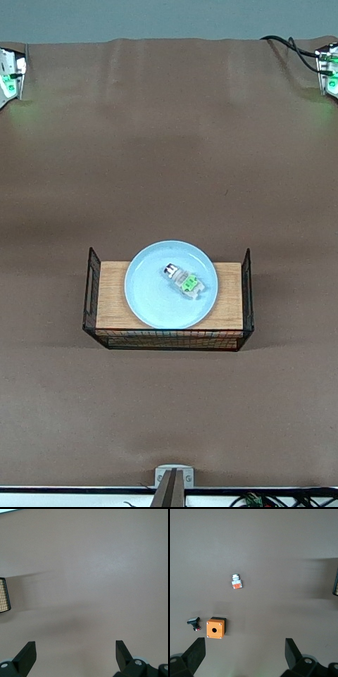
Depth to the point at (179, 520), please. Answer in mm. That's 589 millimeters.
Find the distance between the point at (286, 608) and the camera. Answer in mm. It's about 616 millimeters away.
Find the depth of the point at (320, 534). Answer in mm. 552 millimeters.
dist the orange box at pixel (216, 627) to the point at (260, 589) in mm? Around 258 millimeters.
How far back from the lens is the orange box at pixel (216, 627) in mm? About 595 millimeters from the camera.
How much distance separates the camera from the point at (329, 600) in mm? Somewhere near 594 millimeters.
